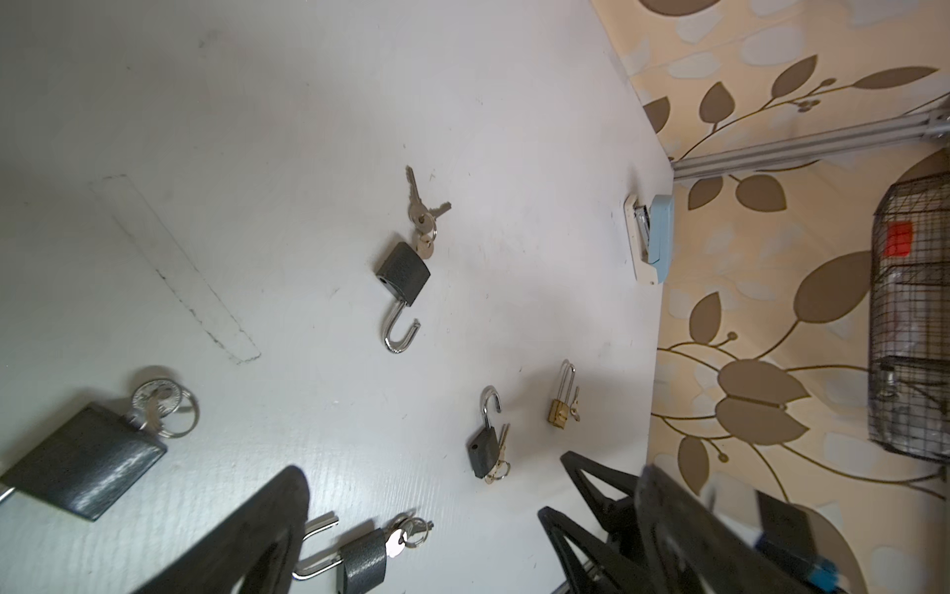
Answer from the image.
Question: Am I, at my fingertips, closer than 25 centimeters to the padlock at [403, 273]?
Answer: yes

